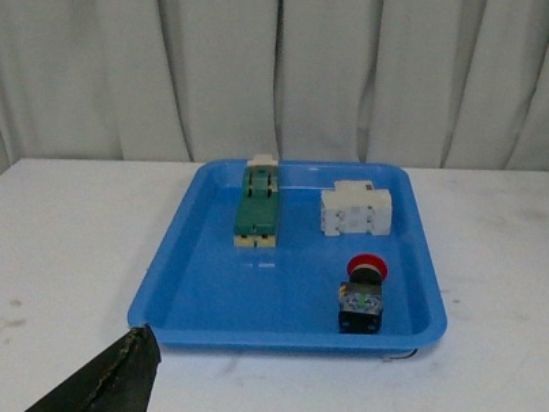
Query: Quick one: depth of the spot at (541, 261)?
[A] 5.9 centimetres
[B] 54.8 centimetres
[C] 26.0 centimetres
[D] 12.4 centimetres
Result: B
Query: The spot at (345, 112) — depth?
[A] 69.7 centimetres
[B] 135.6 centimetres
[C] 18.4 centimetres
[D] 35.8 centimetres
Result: A
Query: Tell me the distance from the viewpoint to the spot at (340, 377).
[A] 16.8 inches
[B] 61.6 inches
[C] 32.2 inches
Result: A
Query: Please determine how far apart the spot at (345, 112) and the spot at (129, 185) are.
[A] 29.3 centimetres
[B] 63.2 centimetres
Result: A
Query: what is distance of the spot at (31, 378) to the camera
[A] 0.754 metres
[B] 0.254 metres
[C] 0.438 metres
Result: C
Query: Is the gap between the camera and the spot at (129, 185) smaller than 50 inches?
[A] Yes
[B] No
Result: A
